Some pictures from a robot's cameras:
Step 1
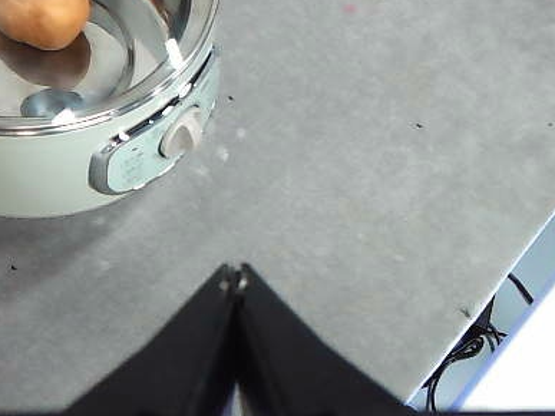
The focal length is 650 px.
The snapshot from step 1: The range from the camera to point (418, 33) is 60.7 centimeters.
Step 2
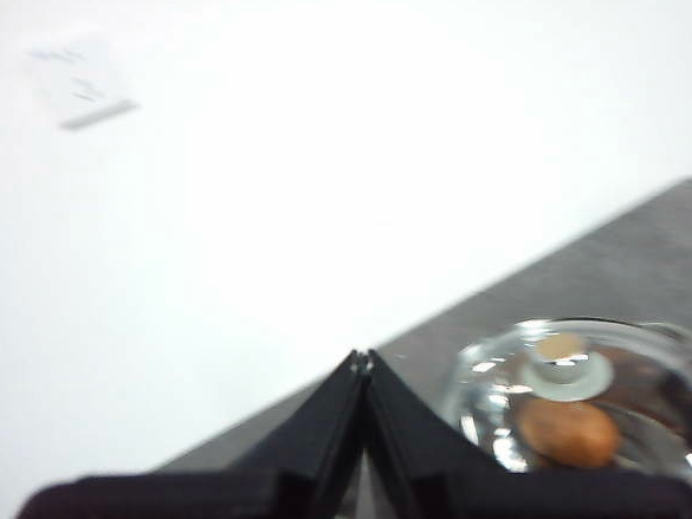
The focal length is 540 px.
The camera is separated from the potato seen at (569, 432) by 48.6 centimeters.
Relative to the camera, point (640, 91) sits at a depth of 95.1 centimeters.
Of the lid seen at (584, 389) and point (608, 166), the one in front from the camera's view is the lid seen at (584, 389).
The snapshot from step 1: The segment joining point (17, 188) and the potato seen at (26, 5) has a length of 12.3 centimeters.
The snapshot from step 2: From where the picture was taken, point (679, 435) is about 47.1 centimeters away.
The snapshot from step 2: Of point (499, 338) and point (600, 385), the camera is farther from point (499, 338).
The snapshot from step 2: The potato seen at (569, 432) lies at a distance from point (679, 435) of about 9.4 centimeters.
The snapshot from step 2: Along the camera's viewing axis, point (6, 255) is 63.7 centimeters out.
